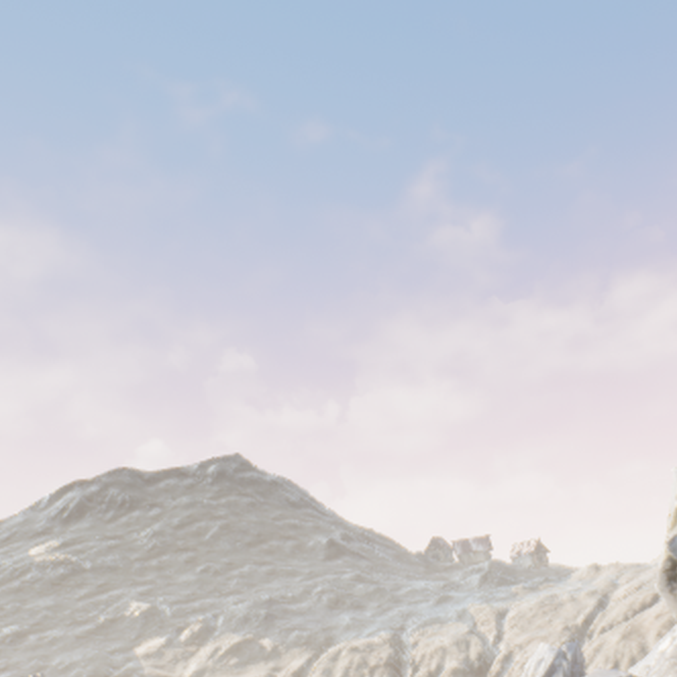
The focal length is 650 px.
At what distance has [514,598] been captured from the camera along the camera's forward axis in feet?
246

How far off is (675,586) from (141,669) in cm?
5385

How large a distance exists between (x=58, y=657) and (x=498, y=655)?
151 feet

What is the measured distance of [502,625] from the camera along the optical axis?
209ft

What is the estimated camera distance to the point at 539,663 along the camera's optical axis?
39958 mm

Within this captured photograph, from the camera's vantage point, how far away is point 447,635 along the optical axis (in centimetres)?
6288

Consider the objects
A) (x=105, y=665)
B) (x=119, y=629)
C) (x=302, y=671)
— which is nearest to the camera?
(x=302, y=671)

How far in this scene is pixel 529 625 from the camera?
60366 mm

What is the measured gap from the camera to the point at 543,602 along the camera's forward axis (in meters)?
65.2

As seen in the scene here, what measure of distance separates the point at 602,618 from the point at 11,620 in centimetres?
6765

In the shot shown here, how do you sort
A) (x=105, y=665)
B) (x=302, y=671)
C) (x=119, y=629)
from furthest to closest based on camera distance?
(x=119, y=629), (x=105, y=665), (x=302, y=671)

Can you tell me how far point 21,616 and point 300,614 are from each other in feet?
110

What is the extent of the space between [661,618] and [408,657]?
80.8 ft

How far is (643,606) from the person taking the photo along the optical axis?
177ft

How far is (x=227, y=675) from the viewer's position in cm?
6394

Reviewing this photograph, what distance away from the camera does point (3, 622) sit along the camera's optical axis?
80820 mm

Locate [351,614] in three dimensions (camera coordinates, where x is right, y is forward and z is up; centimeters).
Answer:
(211, 7857, -3402)

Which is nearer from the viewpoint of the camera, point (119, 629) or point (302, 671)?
point (302, 671)

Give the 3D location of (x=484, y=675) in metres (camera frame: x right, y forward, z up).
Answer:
(12.85, 53.98, -29.37)

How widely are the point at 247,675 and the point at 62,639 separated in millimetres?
25201

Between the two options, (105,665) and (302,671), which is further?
(105,665)

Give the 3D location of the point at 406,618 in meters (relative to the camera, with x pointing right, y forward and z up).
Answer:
(8.40, 74.33, -33.01)
